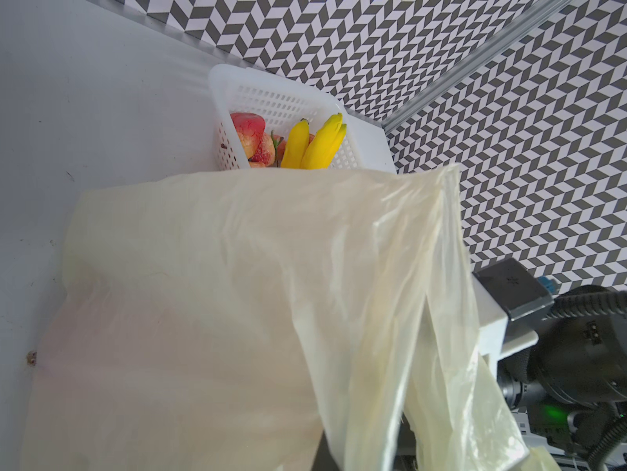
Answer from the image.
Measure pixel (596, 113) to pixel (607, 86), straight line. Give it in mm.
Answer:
49
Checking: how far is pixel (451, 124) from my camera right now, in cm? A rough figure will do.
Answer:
74
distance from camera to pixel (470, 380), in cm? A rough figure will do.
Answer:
9
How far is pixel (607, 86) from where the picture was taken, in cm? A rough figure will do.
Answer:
51
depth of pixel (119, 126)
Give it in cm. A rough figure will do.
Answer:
36
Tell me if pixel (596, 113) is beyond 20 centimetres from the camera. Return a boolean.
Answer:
True
